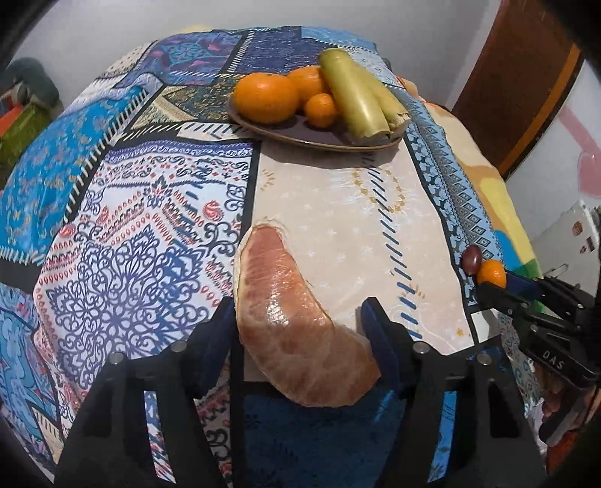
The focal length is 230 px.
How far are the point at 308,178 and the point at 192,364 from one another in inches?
5.94

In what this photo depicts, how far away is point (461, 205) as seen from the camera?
0.20 meters

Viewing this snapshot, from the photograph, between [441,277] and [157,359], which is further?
[441,277]

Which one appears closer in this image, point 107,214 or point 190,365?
point 190,365

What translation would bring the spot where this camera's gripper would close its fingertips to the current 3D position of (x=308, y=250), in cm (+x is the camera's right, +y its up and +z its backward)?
(0.5, 3.0, -1.5)

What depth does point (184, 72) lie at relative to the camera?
264 mm

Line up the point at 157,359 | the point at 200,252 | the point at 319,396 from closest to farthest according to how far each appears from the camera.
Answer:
the point at 157,359, the point at 319,396, the point at 200,252

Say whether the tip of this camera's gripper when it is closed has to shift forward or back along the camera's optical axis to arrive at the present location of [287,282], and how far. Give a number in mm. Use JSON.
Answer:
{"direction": "back", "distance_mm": 21}

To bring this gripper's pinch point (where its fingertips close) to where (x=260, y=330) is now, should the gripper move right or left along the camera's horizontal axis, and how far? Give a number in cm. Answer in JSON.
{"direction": "left", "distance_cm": 1.8}

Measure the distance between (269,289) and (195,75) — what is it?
363 millimetres

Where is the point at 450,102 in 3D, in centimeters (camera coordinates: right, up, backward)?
(139.3, 130.7, -152.4)

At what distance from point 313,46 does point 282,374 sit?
53.0cm

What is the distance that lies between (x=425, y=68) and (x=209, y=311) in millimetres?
2044

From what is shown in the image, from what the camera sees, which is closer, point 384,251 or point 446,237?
point 384,251

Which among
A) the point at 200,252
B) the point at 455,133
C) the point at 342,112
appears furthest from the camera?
the point at 455,133

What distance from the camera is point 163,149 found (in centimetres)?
17.2

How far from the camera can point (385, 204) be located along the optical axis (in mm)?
176

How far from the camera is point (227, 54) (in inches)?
12.47

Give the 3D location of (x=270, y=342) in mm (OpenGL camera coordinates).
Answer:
(-13, -44, -94)

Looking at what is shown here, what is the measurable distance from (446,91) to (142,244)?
7.769 ft

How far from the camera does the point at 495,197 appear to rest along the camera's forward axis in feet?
0.73

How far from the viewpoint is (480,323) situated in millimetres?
136

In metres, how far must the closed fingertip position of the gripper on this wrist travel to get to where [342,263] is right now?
0.04

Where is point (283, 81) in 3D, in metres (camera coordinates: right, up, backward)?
(-0.016, 0.148, -0.175)

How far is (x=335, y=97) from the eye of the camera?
179 millimetres

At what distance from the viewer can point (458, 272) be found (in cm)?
16.0

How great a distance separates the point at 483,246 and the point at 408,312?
0.423 feet
